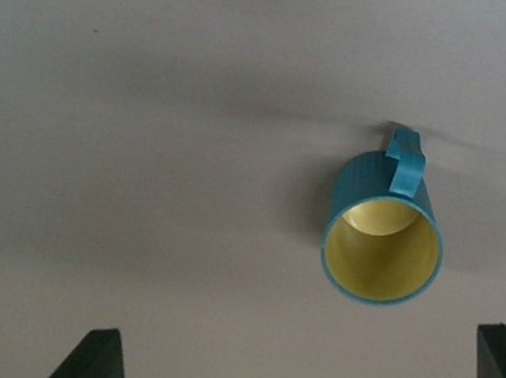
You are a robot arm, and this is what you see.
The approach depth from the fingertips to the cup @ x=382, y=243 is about 315 millimetres.
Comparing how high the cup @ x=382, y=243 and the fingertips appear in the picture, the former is higher.
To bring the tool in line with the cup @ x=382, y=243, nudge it right.
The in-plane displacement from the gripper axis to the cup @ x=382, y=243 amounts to 45 millimetres to the right and 81 millimetres down.
